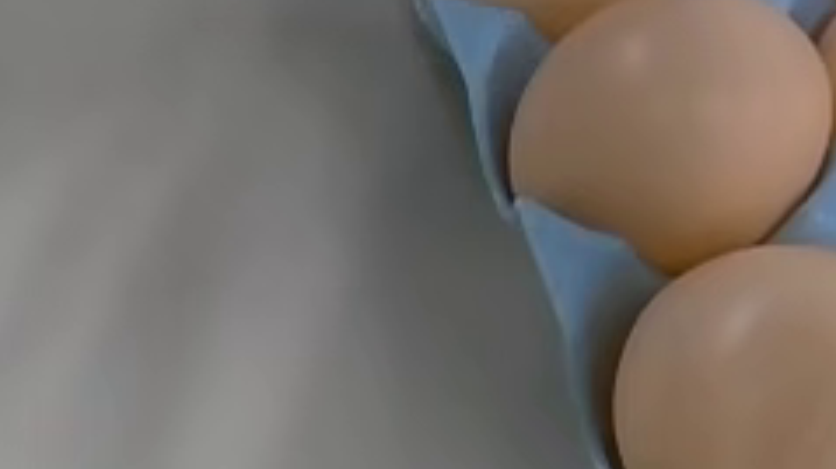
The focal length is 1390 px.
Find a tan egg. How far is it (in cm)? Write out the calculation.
Location: (666, 134)
Edge pixels: (551, 50), (807, 187)
Apparent size = sqrt((807 - 551)**2 + (187 - 50)**2) = 290 px
Real size ~ 4.3 cm
Depth = focal length * real size / apparent size = 1390 * 4.3 / 290 = 20.6 cm
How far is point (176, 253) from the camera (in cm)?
23.3
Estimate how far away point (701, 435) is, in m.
0.176
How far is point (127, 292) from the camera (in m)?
0.227
